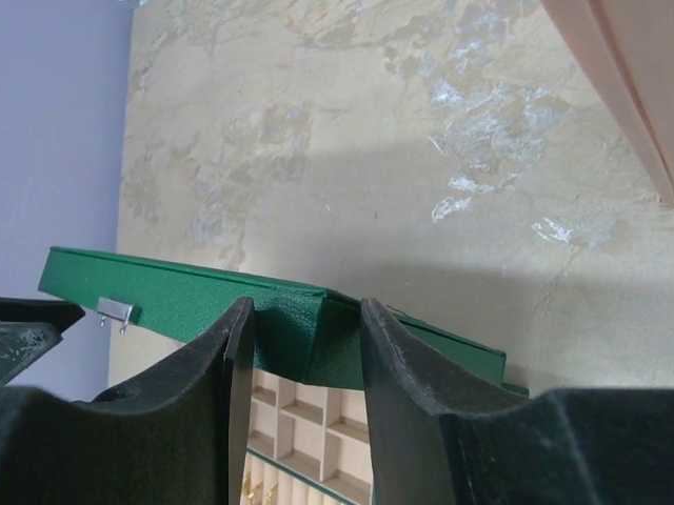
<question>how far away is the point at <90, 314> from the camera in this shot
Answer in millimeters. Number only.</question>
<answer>673</answer>
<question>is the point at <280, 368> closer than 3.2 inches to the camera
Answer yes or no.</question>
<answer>no</answer>
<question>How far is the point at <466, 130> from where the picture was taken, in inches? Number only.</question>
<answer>13.5</answer>
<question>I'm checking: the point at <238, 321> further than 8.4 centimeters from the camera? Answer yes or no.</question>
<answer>yes</answer>
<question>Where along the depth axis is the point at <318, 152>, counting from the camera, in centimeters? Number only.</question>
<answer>43.3</answer>
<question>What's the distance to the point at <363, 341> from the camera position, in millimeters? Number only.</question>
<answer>131</answer>
